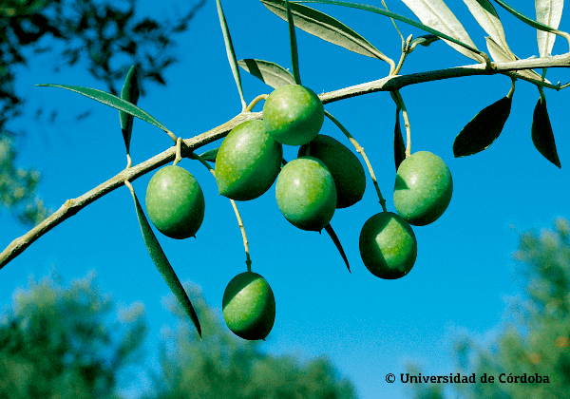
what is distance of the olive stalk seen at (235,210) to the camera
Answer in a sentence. I'd say 0.211 m.
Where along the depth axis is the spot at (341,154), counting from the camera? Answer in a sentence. I'd estimate 0.193 m.
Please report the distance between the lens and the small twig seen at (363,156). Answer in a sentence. I'd estimate 0.200 m.
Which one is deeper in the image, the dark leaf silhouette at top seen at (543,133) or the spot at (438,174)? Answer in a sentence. The dark leaf silhouette at top seen at (543,133), it's more distant.
